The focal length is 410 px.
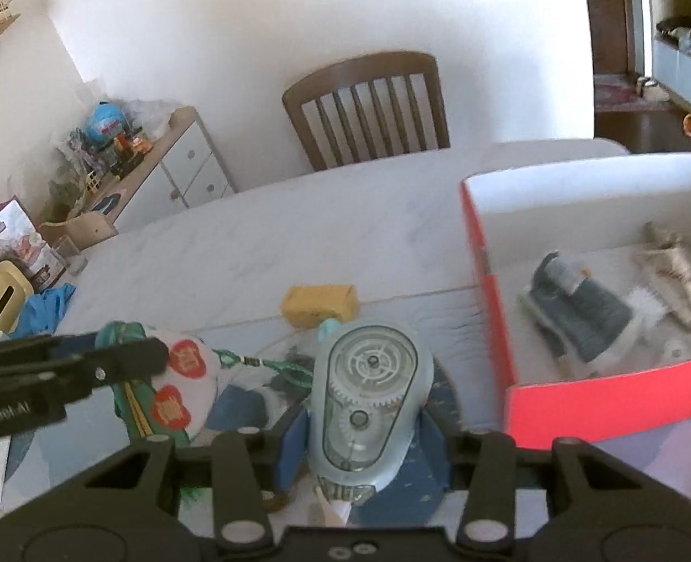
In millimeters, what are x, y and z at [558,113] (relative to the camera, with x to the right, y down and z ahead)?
(702, -580, 1167)

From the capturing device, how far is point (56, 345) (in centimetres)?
19.6

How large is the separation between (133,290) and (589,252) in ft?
2.137

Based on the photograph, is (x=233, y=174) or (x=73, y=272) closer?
(x=73, y=272)

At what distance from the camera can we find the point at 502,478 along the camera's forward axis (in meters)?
0.069

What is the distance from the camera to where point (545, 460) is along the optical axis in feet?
0.259

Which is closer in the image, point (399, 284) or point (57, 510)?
point (57, 510)

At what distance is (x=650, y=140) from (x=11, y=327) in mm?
2779

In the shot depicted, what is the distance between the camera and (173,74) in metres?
1.159

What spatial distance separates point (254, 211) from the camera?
648 mm

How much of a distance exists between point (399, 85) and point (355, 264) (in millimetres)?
870

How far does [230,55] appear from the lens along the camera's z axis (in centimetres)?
112.2

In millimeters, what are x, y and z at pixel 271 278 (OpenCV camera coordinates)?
(-93, -4, 511)

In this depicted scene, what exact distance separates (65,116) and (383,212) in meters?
1.221

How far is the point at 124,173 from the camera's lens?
1027 millimetres

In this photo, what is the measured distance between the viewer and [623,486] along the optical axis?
61 mm

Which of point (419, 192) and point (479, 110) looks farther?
point (479, 110)
